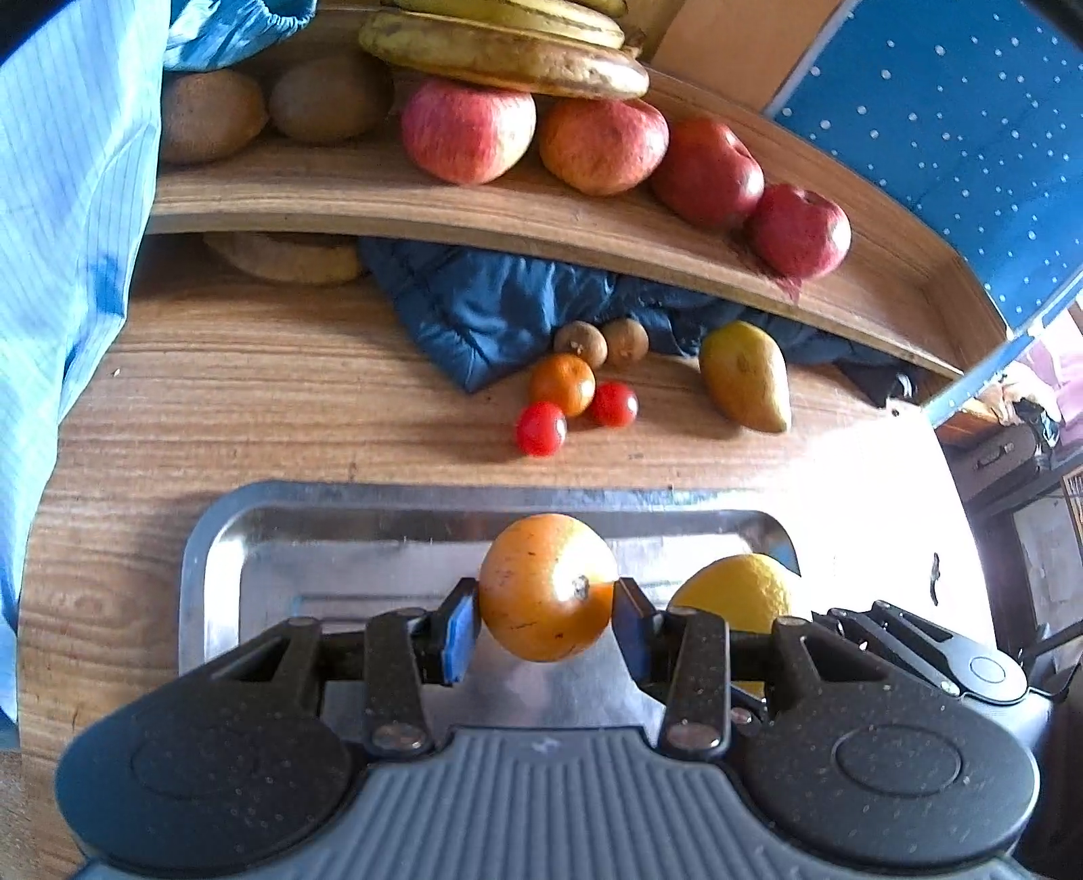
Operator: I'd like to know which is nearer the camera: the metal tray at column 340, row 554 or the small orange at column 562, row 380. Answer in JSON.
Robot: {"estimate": "metal tray"}
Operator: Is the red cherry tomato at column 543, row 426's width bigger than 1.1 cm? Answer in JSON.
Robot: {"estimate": true}
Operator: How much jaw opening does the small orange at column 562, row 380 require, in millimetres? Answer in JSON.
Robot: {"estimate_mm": 31}
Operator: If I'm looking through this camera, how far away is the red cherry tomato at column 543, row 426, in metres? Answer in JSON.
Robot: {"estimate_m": 0.226}
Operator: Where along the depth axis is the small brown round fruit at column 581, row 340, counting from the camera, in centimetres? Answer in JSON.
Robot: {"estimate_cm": 25.3}
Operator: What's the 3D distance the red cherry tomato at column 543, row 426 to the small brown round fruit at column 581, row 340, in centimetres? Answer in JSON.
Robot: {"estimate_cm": 5.7}
